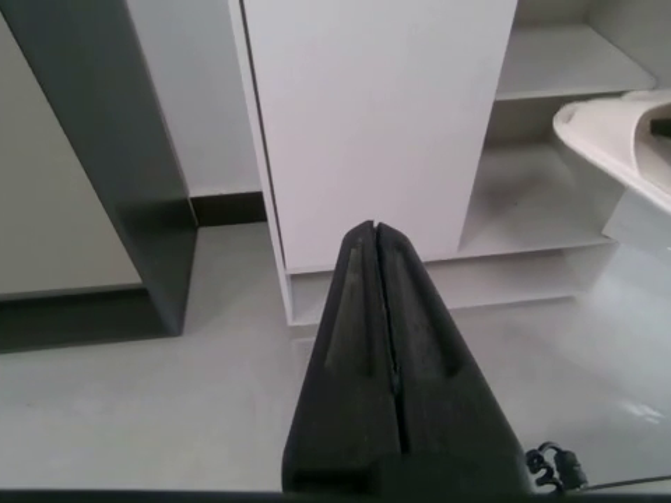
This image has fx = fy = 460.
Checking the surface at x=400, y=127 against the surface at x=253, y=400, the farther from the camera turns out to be the surface at x=253, y=400.
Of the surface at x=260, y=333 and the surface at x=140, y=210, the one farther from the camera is the surface at x=260, y=333.
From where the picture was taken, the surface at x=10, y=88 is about 0.48 meters away.
